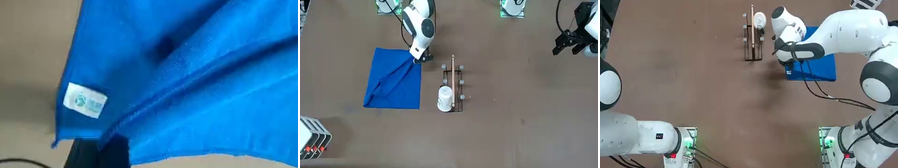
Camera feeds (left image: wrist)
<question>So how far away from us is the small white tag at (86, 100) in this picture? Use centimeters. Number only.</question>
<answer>23.0</answer>
